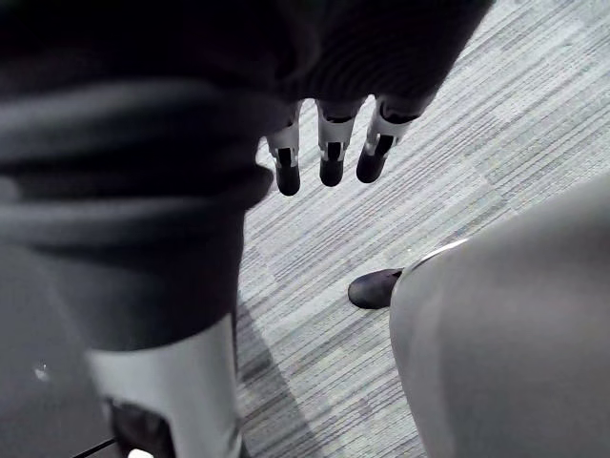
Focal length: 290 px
camera range to the floor at pixel column 496, row 125 ... 0.592 metres
range delta pixel column 438, row 199 minus pixel column 218, row 409 ... 0.501 metres
farther from lens, pixel column 385, row 115 or pixel column 225, row 94 ... pixel column 385, row 115
pixel column 109, row 176 depth value ... 0.063 metres
pixel column 71, row 202 depth value ... 0.065 metres
pixel column 315, row 52 range from camera ... 0.073 metres
